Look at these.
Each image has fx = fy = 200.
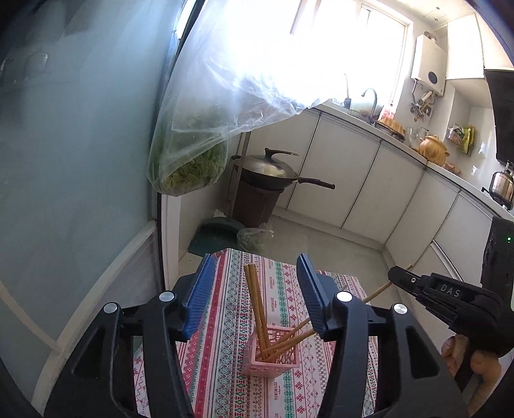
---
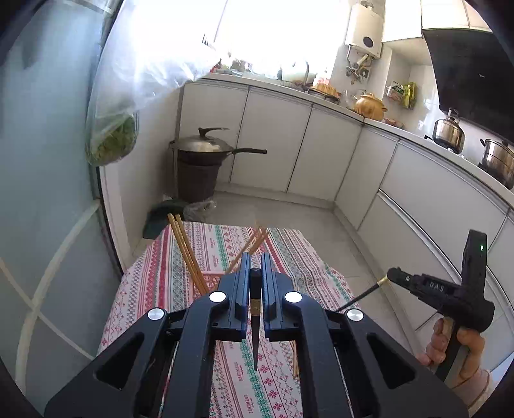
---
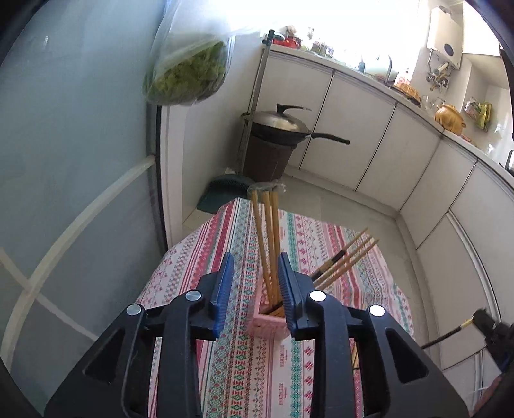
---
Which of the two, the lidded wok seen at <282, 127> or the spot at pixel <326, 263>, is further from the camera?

The lidded wok seen at <282, 127>

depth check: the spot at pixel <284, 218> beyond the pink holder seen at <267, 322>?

Yes

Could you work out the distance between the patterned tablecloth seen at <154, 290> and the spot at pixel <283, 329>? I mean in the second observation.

419 millimetres

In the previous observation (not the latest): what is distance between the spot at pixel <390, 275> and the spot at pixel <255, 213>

1055 millimetres

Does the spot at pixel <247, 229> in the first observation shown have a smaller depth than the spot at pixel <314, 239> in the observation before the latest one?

Yes

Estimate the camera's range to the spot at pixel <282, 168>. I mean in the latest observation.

1004 millimetres

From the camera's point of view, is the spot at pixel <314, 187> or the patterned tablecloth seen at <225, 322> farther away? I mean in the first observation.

The spot at pixel <314, 187>

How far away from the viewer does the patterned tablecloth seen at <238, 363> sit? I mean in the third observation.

238 millimetres

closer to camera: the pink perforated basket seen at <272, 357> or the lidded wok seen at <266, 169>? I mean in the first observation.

The pink perforated basket

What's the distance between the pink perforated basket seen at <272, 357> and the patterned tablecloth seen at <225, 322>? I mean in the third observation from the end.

144 millimetres

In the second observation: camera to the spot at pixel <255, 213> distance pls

1261 millimetres

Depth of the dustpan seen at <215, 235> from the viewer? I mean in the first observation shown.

954 millimetres

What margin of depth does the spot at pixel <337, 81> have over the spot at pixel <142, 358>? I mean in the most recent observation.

788 millimetres

